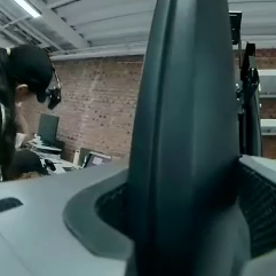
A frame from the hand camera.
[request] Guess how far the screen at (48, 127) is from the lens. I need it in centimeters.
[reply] ~273.7 cm.
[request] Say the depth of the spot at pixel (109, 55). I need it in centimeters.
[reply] ~283.6 cm.
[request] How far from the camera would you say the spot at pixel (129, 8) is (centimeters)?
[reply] ~200.6 cm.
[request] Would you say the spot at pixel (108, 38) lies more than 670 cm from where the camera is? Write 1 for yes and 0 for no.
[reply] 0
